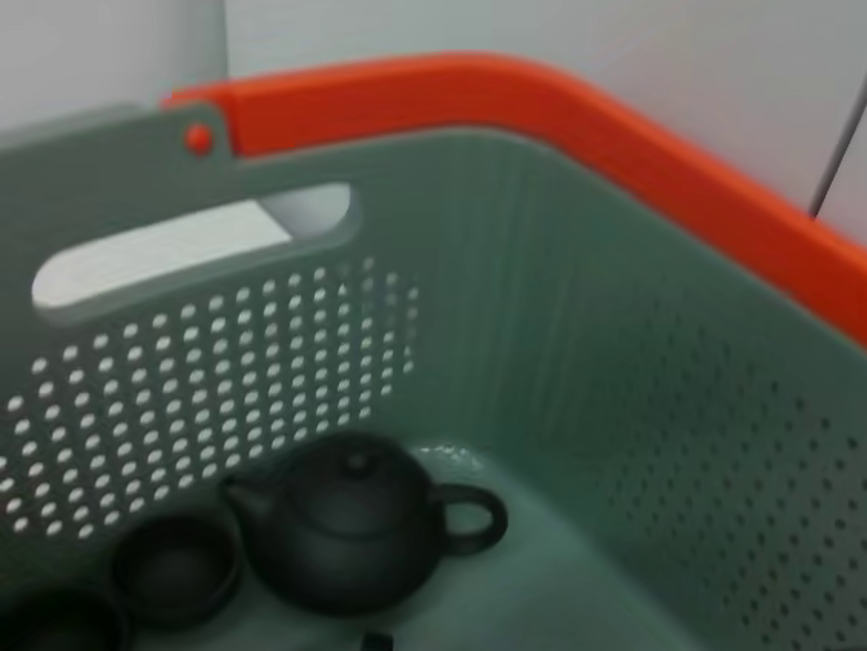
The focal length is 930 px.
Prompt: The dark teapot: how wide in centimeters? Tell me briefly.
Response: roughly 7.6 centimeters

